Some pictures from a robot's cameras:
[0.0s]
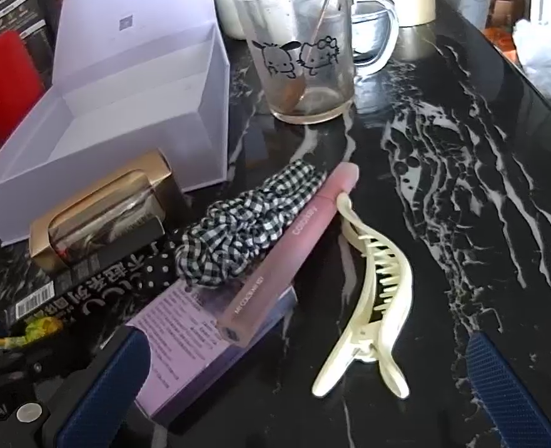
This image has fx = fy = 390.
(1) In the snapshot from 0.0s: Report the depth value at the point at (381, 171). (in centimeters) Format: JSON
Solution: {"value_cm": 23.6}
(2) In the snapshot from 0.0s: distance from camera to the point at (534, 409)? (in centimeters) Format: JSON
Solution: {"value_cm": 6.2}
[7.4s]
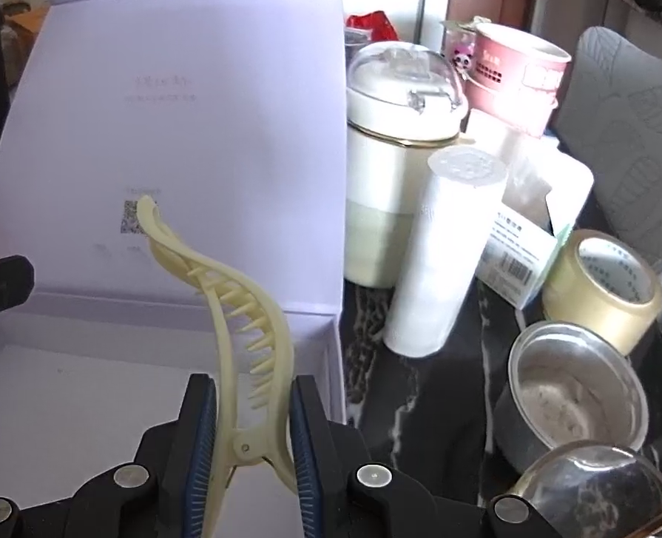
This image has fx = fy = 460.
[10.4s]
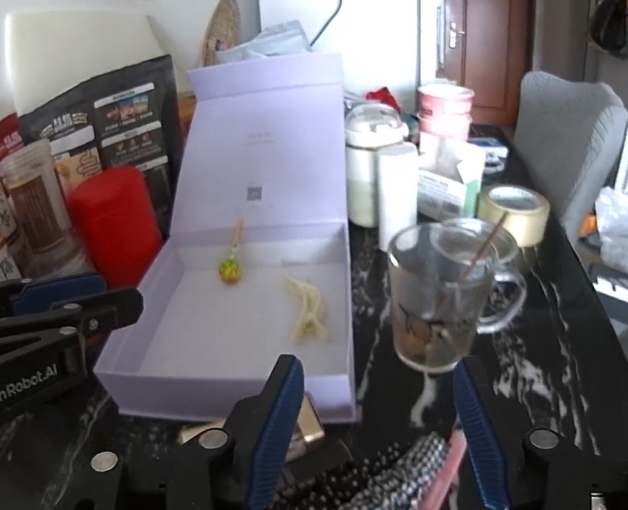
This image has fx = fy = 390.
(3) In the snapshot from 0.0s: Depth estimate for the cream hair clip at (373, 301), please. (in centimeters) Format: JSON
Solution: {"value_cm": 15.3}
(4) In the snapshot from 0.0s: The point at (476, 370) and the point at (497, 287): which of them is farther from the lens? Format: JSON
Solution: {"value": "point at (497, 287)"}
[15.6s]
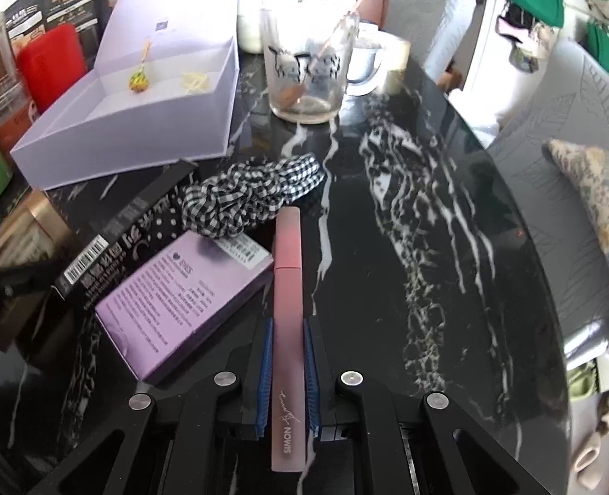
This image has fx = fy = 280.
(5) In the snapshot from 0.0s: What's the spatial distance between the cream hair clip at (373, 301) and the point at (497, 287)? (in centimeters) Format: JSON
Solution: {"value_cm": 6.5}
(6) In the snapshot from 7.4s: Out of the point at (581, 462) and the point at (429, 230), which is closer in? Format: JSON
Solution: {"value": "point at (581, 462)"}
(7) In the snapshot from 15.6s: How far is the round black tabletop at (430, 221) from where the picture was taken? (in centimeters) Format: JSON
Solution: {"value_cm": 18.2}
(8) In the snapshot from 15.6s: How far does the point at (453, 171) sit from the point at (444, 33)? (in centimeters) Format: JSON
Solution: {"value_cm": 40.7}
